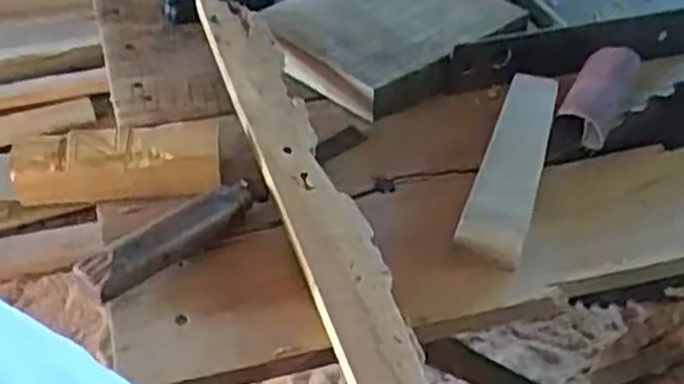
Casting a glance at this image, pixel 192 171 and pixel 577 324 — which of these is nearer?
pixel 192 171

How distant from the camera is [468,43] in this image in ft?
2.295

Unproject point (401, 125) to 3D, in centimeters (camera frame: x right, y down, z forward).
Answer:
(4.9, -5.5, 66.7)

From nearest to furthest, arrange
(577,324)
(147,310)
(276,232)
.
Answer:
(147,310)
(276,232)
(577,324)

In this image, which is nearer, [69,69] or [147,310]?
[147,310]

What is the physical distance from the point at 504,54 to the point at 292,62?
0.607 ft

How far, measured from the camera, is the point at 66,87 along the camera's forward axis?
6.323 feet

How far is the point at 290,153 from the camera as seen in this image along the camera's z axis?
0.583 meters

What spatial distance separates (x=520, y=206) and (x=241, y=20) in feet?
1.027

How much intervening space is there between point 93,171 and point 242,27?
203 millimetres

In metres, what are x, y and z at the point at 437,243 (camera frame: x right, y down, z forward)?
(0.066, 0.036, 0.551)

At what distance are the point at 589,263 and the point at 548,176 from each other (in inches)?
3.32

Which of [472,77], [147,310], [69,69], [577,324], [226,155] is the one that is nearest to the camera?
[147,310]

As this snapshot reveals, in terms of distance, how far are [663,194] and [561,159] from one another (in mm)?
80

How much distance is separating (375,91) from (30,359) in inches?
18.45

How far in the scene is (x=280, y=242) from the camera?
0.556 m

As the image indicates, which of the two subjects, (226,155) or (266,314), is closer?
(266,314)

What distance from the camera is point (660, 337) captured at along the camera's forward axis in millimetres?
592

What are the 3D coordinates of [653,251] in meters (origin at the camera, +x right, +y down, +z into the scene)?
(0.217, 0.042, 0.562)

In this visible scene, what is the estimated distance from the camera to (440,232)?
556 mm

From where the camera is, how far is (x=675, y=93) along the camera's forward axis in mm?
633

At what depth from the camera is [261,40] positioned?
0.677 metres

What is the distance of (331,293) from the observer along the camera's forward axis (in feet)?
1.665
